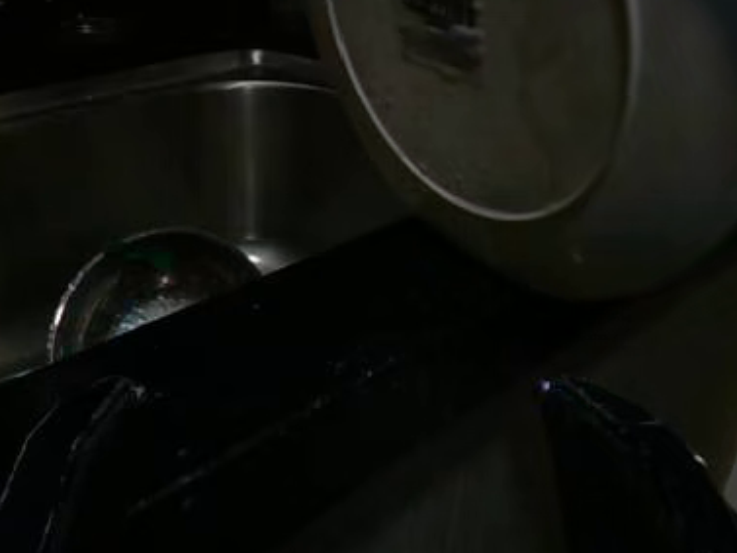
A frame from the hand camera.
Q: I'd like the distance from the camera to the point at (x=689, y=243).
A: Roughly 243 mm
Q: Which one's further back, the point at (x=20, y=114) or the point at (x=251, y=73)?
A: The point at (x=251, y=73)
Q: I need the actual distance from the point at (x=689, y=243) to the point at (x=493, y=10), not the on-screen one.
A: Roughly 89 mm
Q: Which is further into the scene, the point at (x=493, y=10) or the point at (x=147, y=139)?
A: The point at (x=147, y=139)
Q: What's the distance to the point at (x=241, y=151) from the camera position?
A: Roughly 689 mm
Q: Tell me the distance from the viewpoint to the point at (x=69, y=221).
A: Roughly 615 mm
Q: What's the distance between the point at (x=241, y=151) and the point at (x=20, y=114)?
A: Roughly 189 mm
